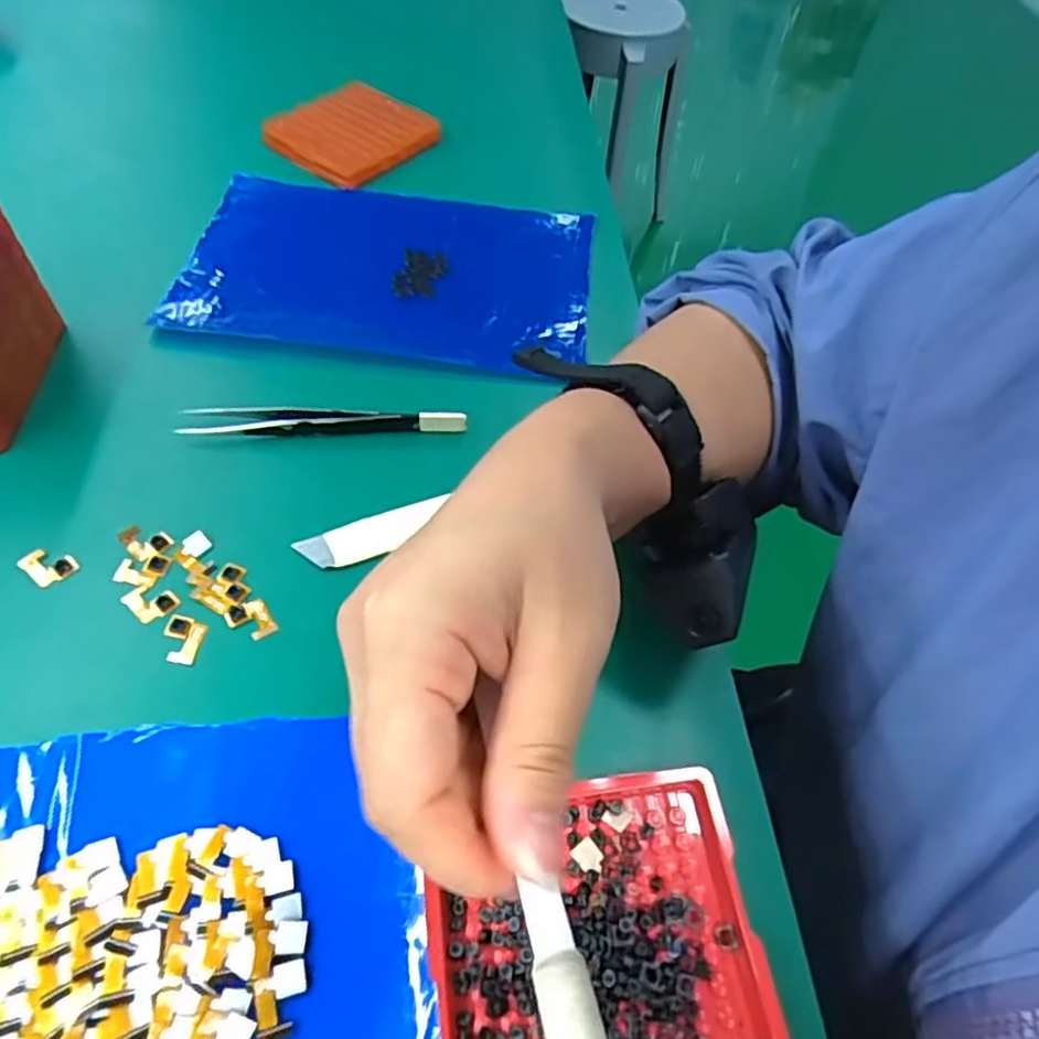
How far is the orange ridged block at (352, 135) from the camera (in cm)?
46.3
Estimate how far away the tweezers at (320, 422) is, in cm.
31.5
